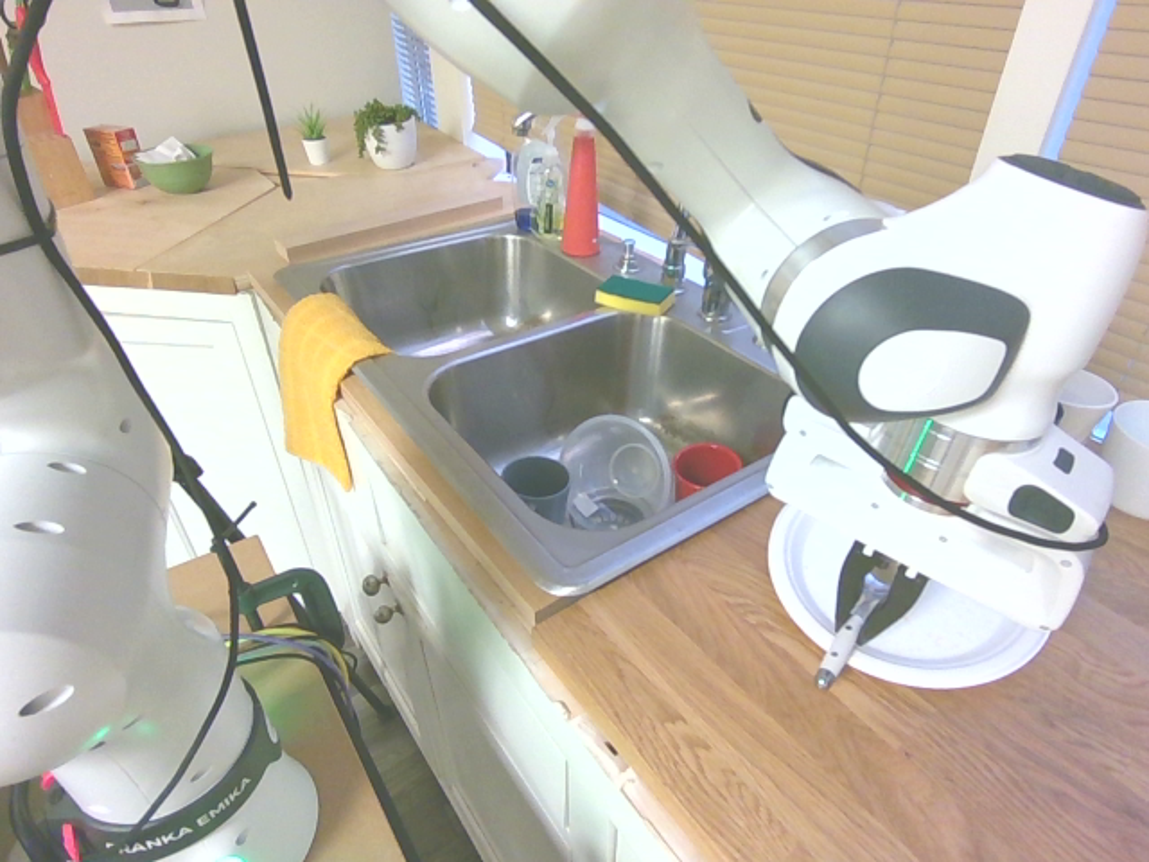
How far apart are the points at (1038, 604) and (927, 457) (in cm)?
11.9
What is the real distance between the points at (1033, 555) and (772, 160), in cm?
27.6
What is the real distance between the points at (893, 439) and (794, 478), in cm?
9.3
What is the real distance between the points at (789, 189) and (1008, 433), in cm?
17.7
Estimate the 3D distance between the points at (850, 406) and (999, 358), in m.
0.069
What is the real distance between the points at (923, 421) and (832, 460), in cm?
8.8
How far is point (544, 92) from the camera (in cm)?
25.2
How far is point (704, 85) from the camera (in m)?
0.350
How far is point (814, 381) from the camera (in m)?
0.340
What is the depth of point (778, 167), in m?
0.394
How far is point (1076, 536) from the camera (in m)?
0.376
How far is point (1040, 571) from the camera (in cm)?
41.1
